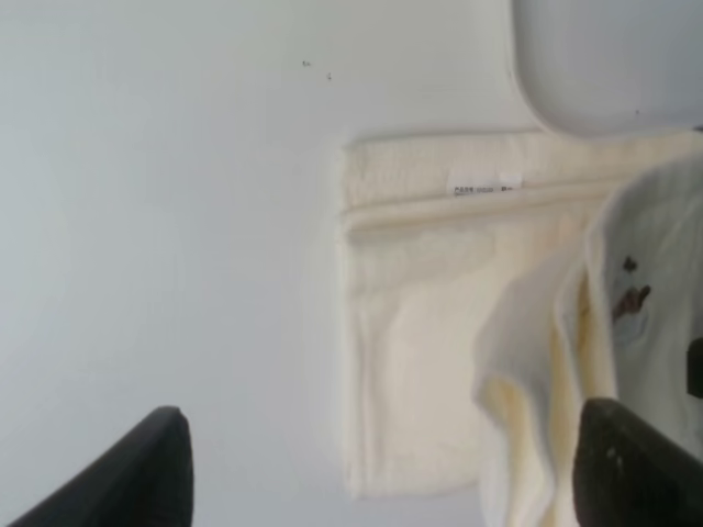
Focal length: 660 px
<question>The towel at pixel (428, 331) — how far ahead of the fingertips along the approach axis? Say it as you would aloud.</question>
<answer>Five inches.</answer>
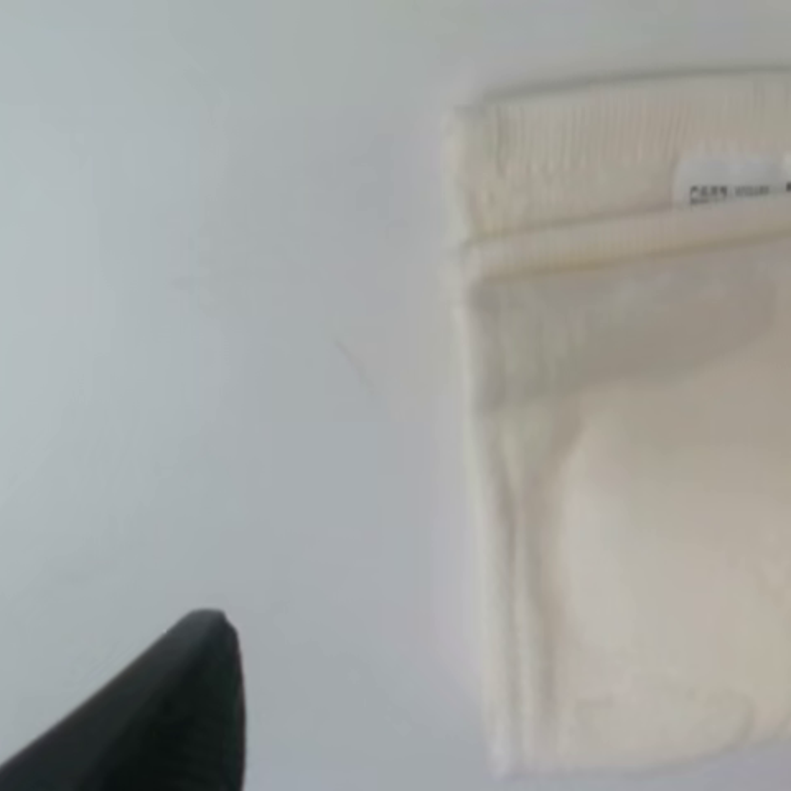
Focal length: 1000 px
<question>The folded cream towel at pixel (664, 495) — how far ahead of the fingertips along the approach axis? Say it as you would aloud.</question>
<answer>Three inches.</answer>
